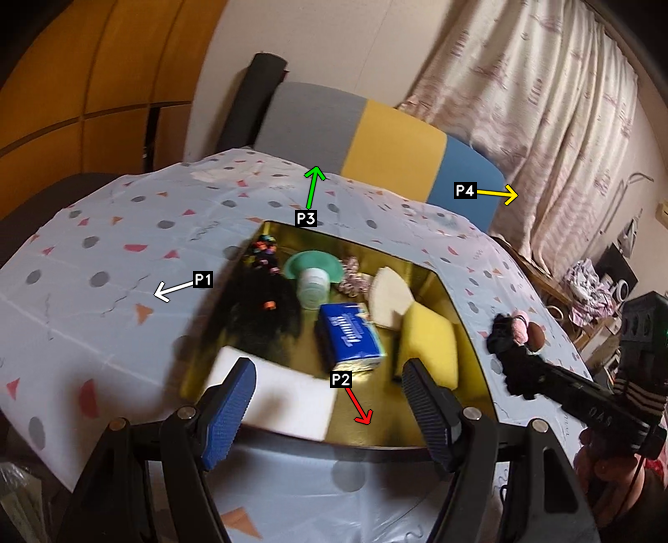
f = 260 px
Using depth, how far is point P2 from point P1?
about 0.262 m

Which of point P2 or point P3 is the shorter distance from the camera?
point P2

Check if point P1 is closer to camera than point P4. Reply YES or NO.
YES

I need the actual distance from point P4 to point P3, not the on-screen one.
about 1.055 m

